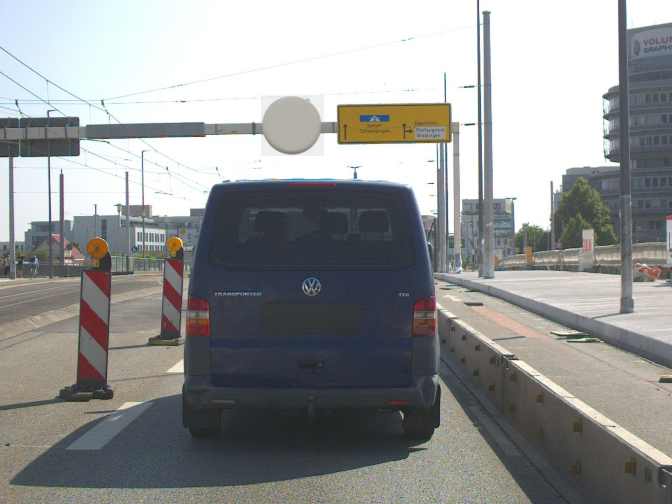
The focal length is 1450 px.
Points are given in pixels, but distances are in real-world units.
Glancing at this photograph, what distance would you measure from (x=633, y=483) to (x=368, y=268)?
3.44m

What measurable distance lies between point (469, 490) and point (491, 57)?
49.2 meters

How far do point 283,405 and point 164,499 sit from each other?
147 cm

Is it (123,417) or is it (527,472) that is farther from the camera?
(123,417)

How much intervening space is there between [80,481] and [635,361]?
11410 mm

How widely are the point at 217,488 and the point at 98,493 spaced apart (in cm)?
73

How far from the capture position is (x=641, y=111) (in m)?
25.5

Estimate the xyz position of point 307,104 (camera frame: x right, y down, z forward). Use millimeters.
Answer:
(-1508, -7676, 76233)

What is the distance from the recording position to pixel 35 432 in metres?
11.3

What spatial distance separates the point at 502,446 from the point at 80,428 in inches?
132

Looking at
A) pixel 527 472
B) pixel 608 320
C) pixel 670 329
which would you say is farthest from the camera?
pixel 608 320

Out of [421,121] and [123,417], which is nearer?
[123,417]

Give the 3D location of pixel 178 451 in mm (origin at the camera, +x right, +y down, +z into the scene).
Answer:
(-1111, 1398, 10260)

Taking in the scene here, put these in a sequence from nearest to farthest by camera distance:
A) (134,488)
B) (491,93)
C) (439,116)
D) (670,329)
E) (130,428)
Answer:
(134,488), (130,428), (670,329), (491,93), (439,116)

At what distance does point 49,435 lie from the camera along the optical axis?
1107 cm

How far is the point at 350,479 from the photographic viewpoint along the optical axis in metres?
9.25

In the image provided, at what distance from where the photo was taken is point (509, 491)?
884 cm

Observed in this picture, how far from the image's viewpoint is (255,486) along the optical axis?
8.92m

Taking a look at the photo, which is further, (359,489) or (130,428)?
(130,428)

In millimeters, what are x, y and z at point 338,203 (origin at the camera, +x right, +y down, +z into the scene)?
(19, -330, 9975)

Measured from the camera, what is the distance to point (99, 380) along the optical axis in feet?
45.0

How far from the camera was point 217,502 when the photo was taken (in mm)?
8320

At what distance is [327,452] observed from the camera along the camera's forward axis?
1023cm
